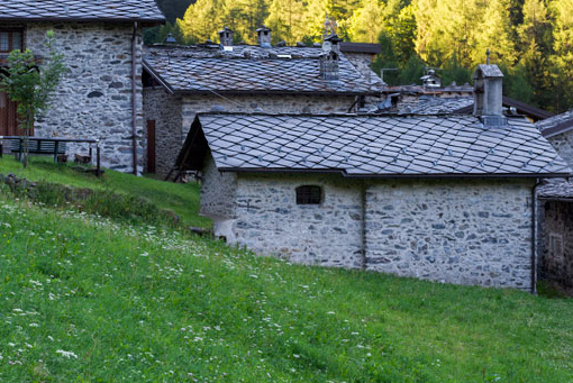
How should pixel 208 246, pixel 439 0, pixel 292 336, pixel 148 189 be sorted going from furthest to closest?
pixel 439 0 → pixel 148 189 → pixel 208 246 → pixel 292 336

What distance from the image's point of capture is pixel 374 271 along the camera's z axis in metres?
18.6

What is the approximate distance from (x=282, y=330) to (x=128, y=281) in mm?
2049

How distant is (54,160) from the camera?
76.4 feet

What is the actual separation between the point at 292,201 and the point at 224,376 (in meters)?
10.7

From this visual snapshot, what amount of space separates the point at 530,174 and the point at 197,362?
11.9 meters

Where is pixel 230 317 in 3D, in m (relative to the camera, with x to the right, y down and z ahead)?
(-0.70, 1.58, 10.56)

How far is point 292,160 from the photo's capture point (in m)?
18.5

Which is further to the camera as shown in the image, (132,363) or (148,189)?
(148,189)

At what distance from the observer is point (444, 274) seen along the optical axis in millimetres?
18638

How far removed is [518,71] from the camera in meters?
53.0

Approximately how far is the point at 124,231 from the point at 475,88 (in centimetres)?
1156

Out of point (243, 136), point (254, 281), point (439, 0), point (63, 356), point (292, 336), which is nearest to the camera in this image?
point (63, 356)

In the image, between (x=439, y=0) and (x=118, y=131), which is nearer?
(x=118, y=131)

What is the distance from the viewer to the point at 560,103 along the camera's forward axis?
178 feet

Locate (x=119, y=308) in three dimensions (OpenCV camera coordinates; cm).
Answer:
(-185, 130, 938)

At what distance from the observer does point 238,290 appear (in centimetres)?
1196

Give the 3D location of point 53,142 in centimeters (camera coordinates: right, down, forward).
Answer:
(-639, -137, 2314)

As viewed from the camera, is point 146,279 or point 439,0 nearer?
point 146,279

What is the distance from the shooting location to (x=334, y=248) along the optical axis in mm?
18749

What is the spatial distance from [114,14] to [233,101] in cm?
507

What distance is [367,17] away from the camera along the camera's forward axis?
64.0m

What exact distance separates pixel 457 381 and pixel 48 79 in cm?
1682
